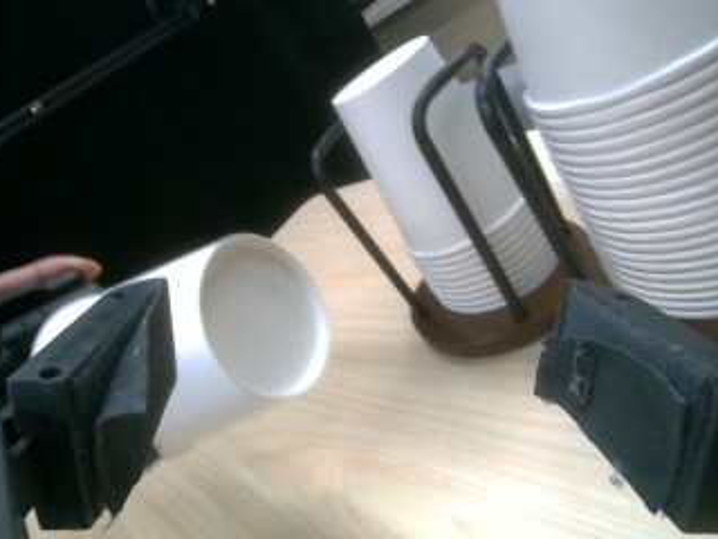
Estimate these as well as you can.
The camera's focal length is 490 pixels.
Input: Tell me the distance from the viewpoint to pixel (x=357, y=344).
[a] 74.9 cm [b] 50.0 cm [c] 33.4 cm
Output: c
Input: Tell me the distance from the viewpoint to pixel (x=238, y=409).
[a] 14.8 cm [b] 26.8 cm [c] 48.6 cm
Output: a
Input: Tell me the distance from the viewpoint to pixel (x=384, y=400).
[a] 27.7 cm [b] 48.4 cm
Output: a
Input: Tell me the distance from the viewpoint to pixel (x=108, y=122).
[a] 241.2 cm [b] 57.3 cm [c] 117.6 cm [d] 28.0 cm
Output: c
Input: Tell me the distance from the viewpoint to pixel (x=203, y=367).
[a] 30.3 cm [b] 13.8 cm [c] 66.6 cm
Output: b
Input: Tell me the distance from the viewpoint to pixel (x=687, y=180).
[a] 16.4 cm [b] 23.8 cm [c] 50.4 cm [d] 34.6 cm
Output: a
